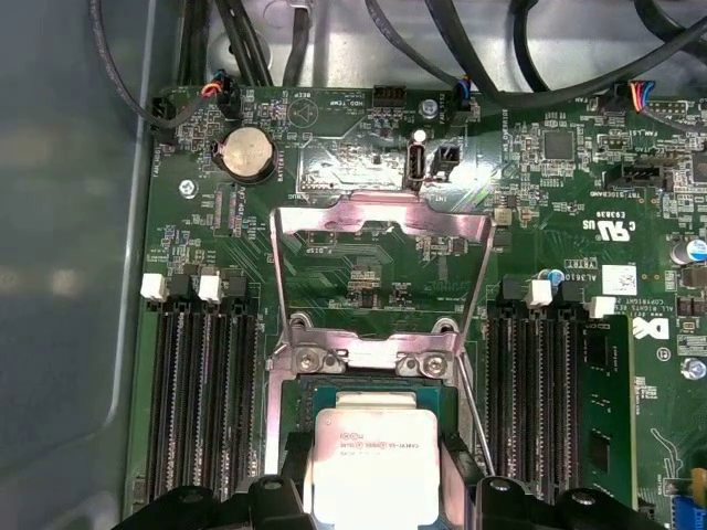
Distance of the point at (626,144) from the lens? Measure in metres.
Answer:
0.173
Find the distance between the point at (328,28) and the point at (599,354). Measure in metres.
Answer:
0.174
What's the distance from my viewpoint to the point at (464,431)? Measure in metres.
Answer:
0.161
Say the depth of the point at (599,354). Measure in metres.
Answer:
0.147
